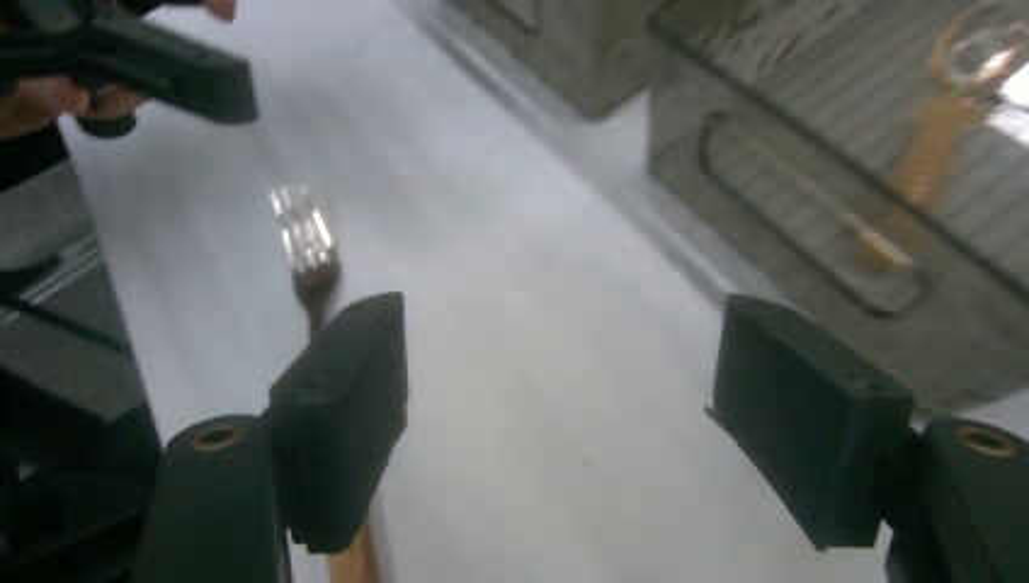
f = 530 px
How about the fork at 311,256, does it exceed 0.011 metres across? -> Yes
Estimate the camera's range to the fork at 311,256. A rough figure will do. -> 0.25 metres, roughly.
